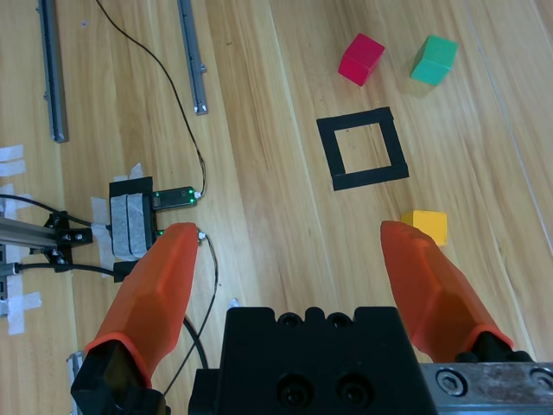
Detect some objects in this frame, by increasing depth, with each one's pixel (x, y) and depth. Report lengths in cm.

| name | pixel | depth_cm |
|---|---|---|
| metal rail | [15, 233] | 32.6 |
| metal rail | [75, 360] | 38.8 |
| yellow cube | [434, 224] | 39.2 |
| green cube | [435, 60] | 43.0 |
| red cube | [364, 54] | 43.1 |
| black square tape outline | [398, 169] | 44.4 |
| metal rail | [54, 95] | 44.7 |
| metal rail | [195, 67] | 45.4 |

